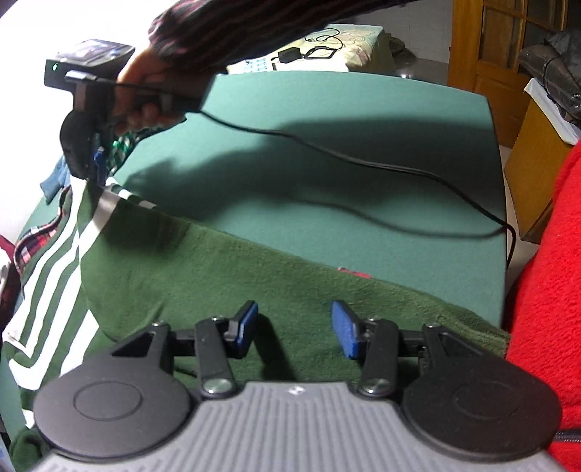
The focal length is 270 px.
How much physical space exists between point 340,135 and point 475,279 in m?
0.192

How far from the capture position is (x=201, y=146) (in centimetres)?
30.8

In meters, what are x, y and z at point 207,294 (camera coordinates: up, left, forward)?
(-0.037, 0.064, 0.178)

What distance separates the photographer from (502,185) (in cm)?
19.8

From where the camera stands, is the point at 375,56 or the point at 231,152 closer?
the point at 231,152

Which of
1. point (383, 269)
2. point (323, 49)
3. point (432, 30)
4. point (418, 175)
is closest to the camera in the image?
point (383, 269)

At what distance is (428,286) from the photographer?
6.60 inches

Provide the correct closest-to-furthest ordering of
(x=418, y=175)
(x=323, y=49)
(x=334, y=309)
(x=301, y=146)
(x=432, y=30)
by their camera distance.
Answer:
(x=334, y=309), (x=418, y=175), (x=301, y=146), (x=323, y=49), (x=432, y=30)

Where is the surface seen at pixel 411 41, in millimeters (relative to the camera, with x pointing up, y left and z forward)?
(1778, -1004, 1759)

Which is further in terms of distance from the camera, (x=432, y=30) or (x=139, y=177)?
(x=432, y=30)

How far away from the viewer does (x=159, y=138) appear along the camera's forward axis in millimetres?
353

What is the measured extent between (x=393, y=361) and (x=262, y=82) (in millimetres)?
436

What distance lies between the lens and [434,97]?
28.7cm

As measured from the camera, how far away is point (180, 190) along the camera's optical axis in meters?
0.270

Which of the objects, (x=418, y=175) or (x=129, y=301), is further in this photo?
(x=418, y=175)

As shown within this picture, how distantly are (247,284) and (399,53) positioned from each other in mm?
2409

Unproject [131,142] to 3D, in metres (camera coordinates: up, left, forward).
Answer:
(0.159, 0.271, 0.354)

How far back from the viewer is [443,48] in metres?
1.681

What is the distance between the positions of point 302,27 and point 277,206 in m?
0.164

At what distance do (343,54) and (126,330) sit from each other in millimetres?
867

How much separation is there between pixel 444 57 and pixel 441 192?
99.92 inches

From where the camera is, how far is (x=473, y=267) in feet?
0.548

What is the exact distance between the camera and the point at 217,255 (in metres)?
0.194
